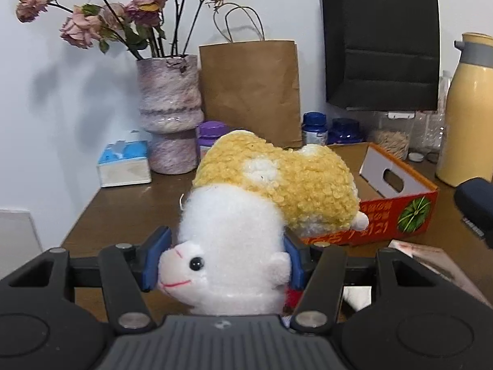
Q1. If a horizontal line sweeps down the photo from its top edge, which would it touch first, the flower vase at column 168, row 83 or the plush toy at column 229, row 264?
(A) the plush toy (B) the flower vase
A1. (B) the flower vase

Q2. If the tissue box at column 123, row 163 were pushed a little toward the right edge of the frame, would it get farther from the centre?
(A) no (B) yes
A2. (A) no

